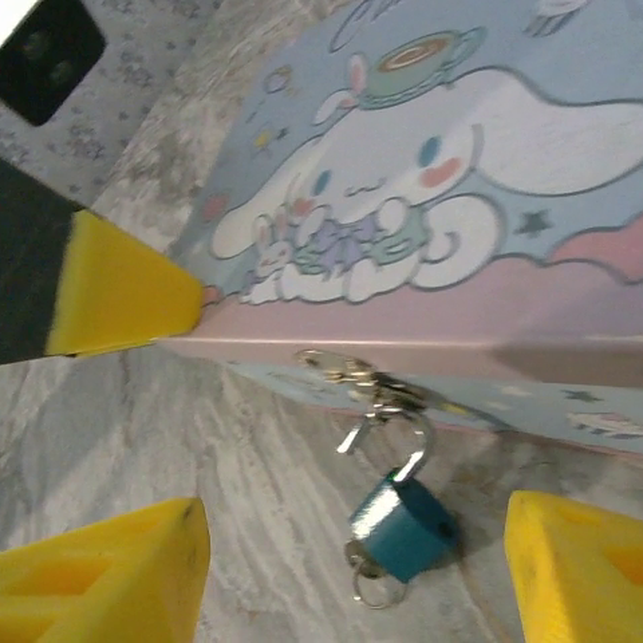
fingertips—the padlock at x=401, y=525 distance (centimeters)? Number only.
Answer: 5
